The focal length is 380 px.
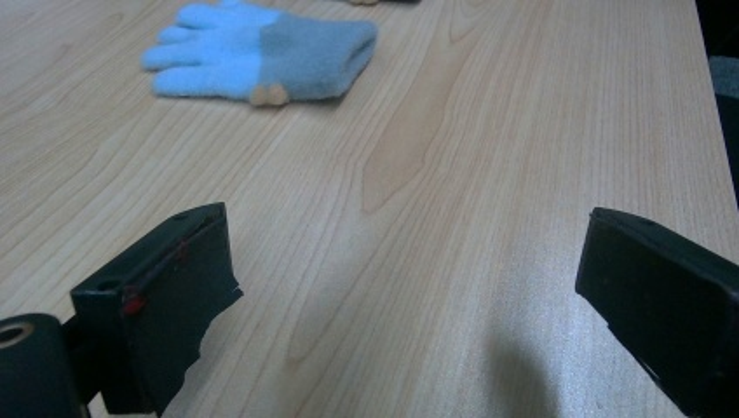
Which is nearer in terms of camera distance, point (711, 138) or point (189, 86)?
point (711, 138)

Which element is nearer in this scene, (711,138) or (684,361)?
(684,361)

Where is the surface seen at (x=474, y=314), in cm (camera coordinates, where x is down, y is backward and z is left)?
(3.3, -11.8, -3.3)

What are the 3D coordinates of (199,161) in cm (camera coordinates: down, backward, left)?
(-2.1, -16.5, 7.4)

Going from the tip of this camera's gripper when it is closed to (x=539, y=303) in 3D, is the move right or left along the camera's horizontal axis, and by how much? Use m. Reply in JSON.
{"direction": "right", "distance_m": 0.044}

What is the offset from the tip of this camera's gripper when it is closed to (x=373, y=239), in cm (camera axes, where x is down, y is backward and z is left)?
(0.3, -2.3, 0.8)

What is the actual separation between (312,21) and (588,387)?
205 millimetres

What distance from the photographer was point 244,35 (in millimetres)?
200

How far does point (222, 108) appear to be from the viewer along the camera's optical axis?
0.187 metres

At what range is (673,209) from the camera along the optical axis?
139 millimetres

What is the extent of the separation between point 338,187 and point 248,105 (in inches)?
2.89

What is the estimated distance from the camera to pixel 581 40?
0.697ft

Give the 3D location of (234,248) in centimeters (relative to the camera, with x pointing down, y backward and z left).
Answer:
(1.4, -13.7, 4.9)

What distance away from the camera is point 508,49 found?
0.209m

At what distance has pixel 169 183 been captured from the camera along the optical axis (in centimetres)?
15.7

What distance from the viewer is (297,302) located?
0.123m

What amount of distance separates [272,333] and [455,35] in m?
0.191

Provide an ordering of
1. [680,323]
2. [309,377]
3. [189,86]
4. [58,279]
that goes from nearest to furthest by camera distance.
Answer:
[680,323]
[309,377]
[58,279]
[189,86]

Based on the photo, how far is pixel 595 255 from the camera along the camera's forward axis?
8.5 cm

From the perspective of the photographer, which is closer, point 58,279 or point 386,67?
point 58,279

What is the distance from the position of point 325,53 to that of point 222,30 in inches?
2.81

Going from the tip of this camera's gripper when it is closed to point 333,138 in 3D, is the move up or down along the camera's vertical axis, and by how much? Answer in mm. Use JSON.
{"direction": "up", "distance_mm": 39}

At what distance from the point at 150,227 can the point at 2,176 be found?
0.269ft

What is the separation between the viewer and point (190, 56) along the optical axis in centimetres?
20.2

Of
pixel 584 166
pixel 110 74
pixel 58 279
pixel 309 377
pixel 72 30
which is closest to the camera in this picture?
pixel 309 377

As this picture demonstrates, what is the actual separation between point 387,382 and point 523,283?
0.054 metres

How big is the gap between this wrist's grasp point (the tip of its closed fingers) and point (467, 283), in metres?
0.030
